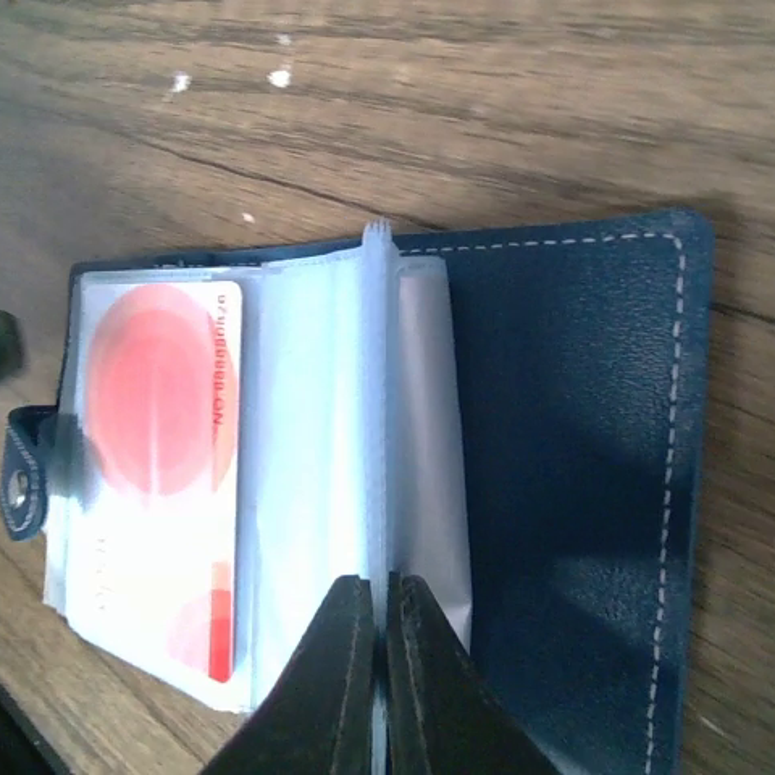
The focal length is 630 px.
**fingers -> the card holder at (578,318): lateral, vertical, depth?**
Move 30mm to the right, 40mm up and 21mm forward.

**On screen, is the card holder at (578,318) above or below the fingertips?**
The card holder at (578,318) appears above the fingertips in the photo.

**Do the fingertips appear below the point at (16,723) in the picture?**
No.

